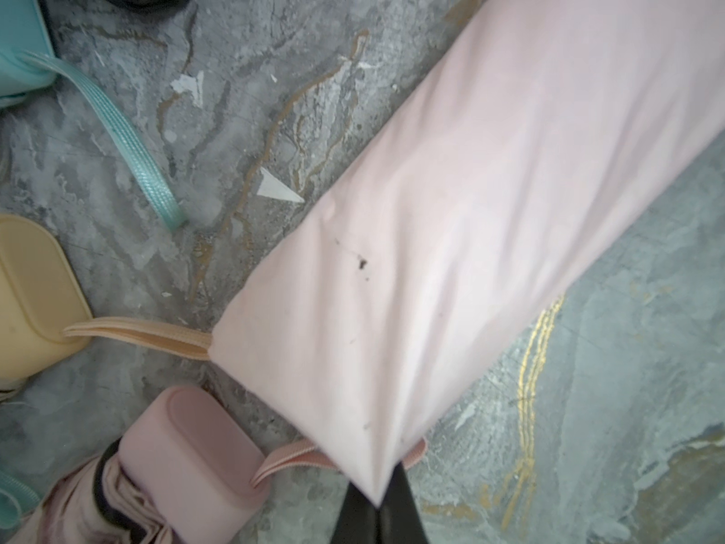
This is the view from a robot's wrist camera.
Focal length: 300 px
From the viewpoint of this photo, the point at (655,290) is 11 cm away.
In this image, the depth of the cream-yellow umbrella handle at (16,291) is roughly 11 cm.
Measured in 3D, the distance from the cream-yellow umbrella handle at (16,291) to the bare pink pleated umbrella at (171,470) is 8 cm.
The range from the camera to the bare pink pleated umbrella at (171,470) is 10 cm.
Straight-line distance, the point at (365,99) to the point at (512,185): 6 cm.
